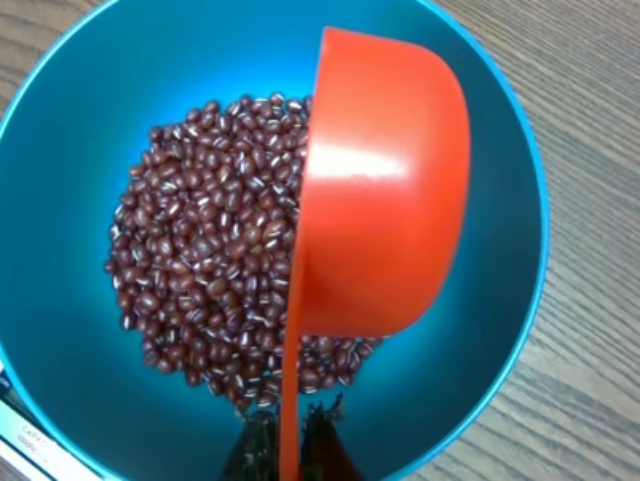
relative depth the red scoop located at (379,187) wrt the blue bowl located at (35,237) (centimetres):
-7.2
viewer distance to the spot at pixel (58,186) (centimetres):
17.6
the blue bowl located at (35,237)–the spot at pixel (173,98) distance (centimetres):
7.5
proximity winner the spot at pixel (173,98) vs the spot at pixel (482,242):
spot at pixel (482,242)
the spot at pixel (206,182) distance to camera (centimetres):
19.7
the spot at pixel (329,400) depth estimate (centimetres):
19.3
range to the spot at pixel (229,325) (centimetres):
18.7
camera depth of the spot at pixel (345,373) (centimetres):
19.3
